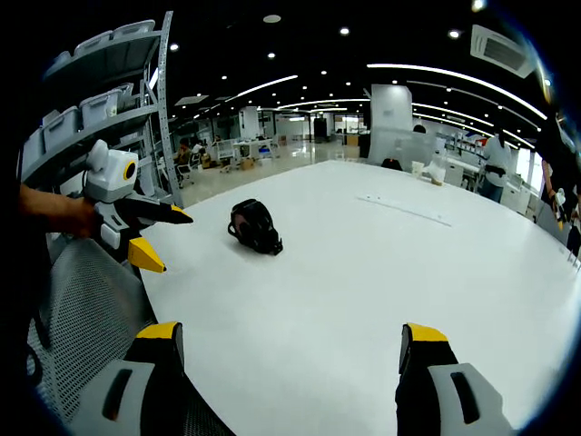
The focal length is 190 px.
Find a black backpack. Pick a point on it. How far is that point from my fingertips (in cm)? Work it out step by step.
Where the fingertips would meet: pixel (299, 319), depth ≈ 12.5 cm
Black backpack: pixel (255, 228), depth ≈ 32.3 cm
Ahead = object depth - fingertip depth = 32.3 - 12.5 = 19.8 cm
Right of the fingertips ≈ -6.9 cm
Down from the fingertips ≈ -6.8 cm
Total distance = sqrt(ahead^2 + right^2 + down^2) = sqrt(19.8^2 + (-6.9)^2 + (-6.8)^2) = 22.0 cm
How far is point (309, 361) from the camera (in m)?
0.168
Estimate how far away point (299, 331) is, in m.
0.202
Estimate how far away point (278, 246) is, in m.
0.338
